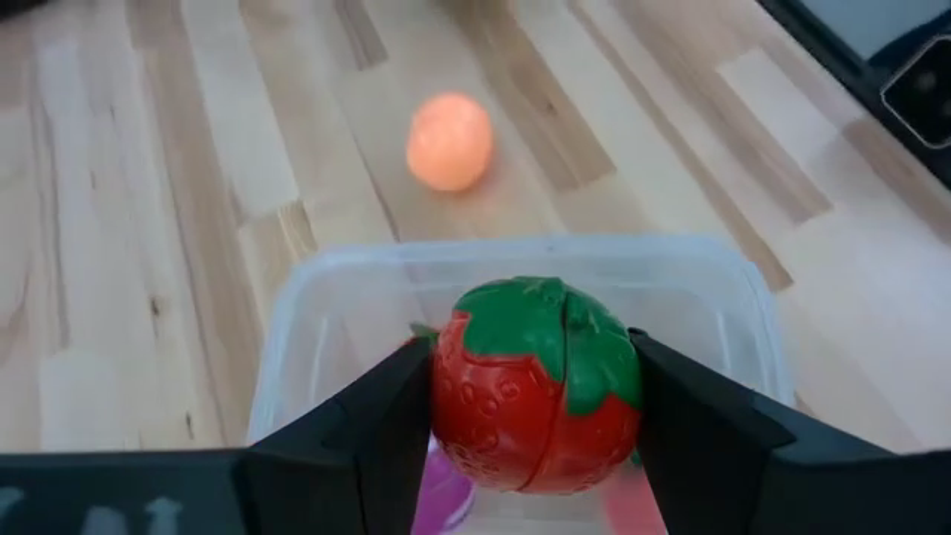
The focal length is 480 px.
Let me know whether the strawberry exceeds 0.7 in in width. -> Yes
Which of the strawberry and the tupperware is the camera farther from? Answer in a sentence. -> Between the strawberry and the tupperware, the more distant from the lens is the tupperware.
